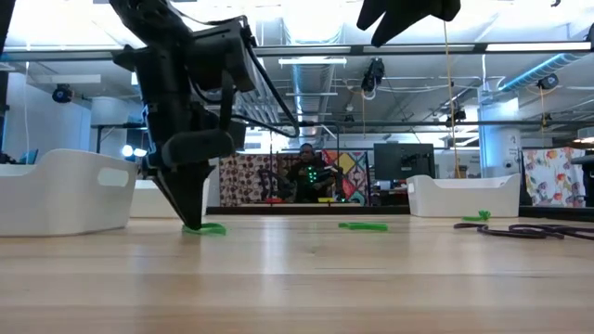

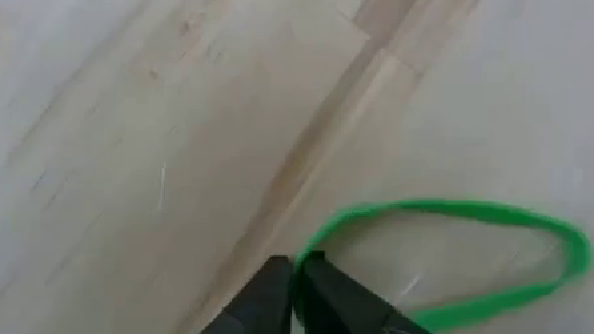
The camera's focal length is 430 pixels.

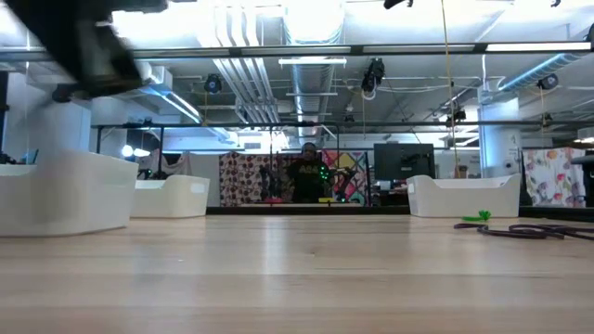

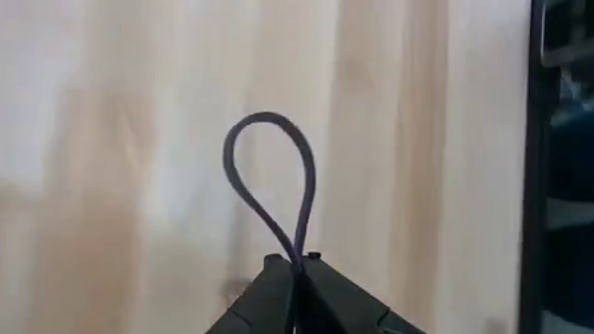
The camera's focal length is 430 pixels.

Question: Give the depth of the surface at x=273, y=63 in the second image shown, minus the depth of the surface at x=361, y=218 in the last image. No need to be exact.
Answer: -140 millimetres

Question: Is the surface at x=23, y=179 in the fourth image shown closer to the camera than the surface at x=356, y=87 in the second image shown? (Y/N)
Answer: N

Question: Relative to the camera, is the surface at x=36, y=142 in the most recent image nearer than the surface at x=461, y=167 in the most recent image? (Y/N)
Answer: Y

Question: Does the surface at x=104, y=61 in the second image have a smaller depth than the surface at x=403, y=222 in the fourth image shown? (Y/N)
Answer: Y

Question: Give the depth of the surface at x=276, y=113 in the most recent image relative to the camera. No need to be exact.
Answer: 229 millimetres

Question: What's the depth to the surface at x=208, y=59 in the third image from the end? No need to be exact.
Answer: 99 millimetres

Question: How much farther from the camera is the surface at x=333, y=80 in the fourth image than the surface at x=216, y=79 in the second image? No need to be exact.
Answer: 145 millimetres

